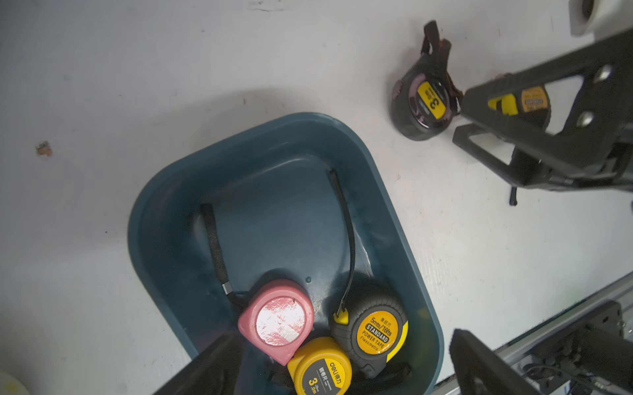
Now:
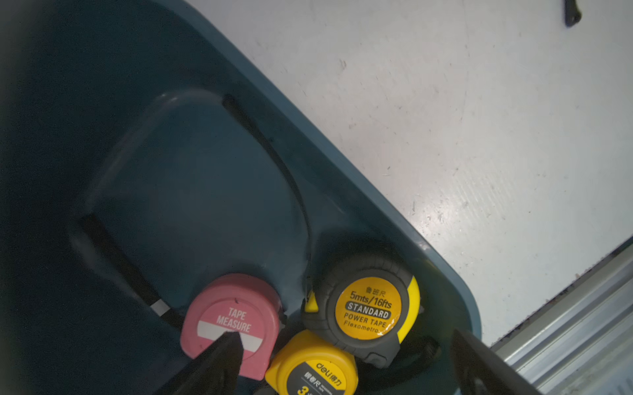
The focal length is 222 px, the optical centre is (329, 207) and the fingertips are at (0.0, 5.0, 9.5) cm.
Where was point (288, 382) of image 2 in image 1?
[305, 372]
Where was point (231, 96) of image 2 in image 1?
[335, 169]
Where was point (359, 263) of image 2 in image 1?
[382, 300]
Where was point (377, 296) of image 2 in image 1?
[385, 325]
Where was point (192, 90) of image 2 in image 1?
[313, 157]
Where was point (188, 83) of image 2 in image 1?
[313, 154]
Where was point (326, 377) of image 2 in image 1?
[333, 375]
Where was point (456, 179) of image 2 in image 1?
[438, 266]
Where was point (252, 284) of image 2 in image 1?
[304, 291]
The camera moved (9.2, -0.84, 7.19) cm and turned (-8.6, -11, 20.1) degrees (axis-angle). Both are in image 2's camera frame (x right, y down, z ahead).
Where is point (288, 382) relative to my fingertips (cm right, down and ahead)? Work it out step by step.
Match in image 1: (305, 372)
Lens distortion: small
With the camera's turn undone = (305, 372) rotated by (8.6, 11, -20.1) degrees = (396, 320)
Disparity in x = 396 − 288 = 108 px
Pixels from centre = 396 − 329 = 67 px
Depth = (focal length × move right − pixels from centre × move ahead) / disparity = (222 × 9.2 − 67 × 7.19) / 108 = (2042.4 − 481.73) / 108 = 1560.67 / 108 = 14.5 cm
Right of the camera ≈ -2.8 cm
Down from the camera ≈ 10.8 cm
Offset = (right, down, depth) − fingertips = (-2.8, 10.8, 14.5) − (0.0, 5.0, 9.5) = (-2.8, 5.8, 5.0) cm
Between the fingers? no
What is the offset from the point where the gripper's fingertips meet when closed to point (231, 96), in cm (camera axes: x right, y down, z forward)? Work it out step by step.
Match in image 1: (335, 169)
Lens distortion: small
With the camera's turn undone = (335, 169) rotated by (8.6, 11, -20.1) degrees = (358, 126)
Disparity in x = 358 − 231 = 127 px
Pixels from centre = 358 − 329 = 29 px
Depth = (focal length × move right − pixels from centre × move ahead) / disparity = (222 × 9.2 − 29 × 7.19) / 127 = (2042.4 − 208.51) / 127 = 1833.89 / 127 = 14.4 cm
Right of the camera ≈ -6.4 cm
Down from the camera ≈ -6.8 cm
Offset = (right, down, depth) − fingertips = (-6.4, -6.8, 14.4) − (0.0, 5.0, 9.5) = (-6.4, -11.8, 4.9) cm
Between the fingers? no
